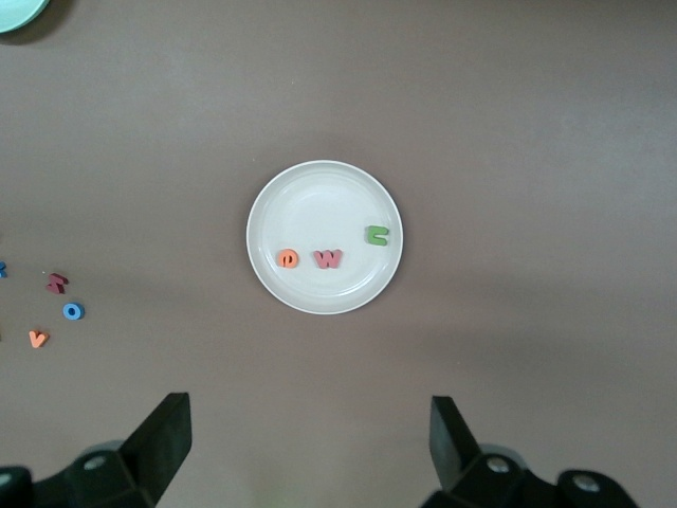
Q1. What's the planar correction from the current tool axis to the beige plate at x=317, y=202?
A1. Left 1.6 cm / up 8.5 cm.

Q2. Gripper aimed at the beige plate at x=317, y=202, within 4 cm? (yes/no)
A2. No.

